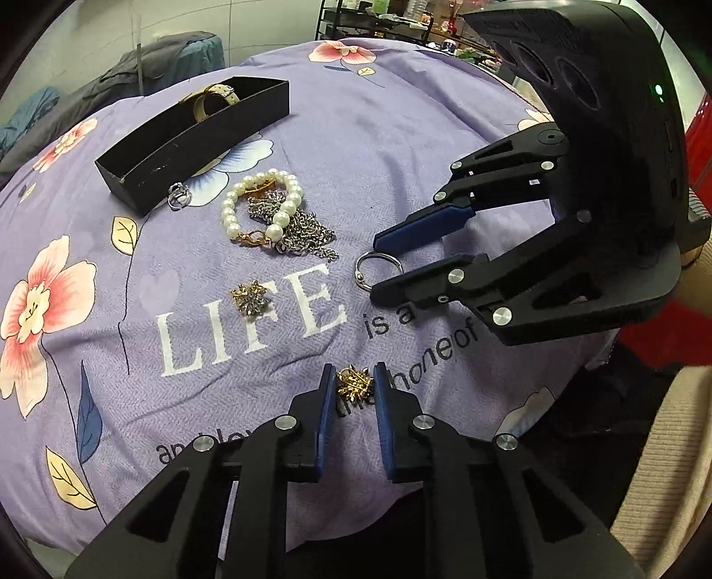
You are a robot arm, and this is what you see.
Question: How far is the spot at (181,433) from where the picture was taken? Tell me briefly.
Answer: Roughly 9.5 centimetres.

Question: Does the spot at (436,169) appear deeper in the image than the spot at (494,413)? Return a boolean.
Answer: true

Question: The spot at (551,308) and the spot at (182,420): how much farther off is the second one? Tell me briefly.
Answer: 2.5 centimetres more distance.

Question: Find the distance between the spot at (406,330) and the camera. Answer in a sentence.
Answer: The camera is 13.7 centimetres from the spot at (406,330).

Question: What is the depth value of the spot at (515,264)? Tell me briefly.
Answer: Roughly 8.7 centimetres.

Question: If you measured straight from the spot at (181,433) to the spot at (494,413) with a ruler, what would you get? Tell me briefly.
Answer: Around 15.6 centimetres.

